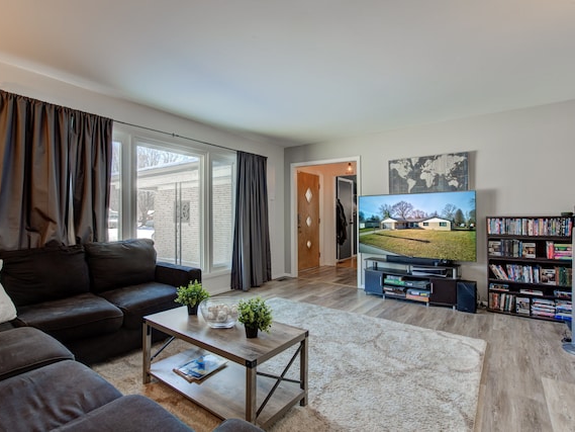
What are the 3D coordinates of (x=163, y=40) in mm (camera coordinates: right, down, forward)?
(-925, -1298, 2276)

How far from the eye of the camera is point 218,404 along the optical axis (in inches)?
69.4

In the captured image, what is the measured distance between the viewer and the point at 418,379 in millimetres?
2213

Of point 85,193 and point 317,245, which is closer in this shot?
point 85,193

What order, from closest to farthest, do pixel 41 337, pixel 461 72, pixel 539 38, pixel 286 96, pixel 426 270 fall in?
pixel 41 337
pixel 539 38
pixel 461 72
pixel 286 96
pixel 426 270

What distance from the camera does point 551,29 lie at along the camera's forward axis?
2247mm

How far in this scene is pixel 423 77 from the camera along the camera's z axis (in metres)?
2.97

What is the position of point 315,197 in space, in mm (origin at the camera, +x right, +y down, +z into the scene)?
(616, -404, 6931)

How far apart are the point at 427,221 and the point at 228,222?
2846 millimetres

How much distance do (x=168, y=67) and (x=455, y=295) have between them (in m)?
4.03

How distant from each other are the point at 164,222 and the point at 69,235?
120 cm

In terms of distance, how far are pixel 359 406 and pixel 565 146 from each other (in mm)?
3769

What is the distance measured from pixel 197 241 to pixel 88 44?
106 inches

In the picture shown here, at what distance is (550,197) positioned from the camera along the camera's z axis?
371 centimetres

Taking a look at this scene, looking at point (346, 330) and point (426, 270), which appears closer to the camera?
point (346, 330)

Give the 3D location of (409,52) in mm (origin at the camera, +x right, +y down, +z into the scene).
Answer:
(971, -1307, 2524)

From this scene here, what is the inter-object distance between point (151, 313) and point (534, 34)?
3622 millimetres

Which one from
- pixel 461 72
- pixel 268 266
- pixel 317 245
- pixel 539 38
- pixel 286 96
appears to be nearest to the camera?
pixel 539 38

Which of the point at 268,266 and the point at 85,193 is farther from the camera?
the point at 268,266

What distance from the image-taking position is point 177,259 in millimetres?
4222

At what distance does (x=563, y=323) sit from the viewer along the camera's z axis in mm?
3435

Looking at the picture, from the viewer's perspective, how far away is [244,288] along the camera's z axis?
4720 millimetres

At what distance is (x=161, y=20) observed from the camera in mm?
2052
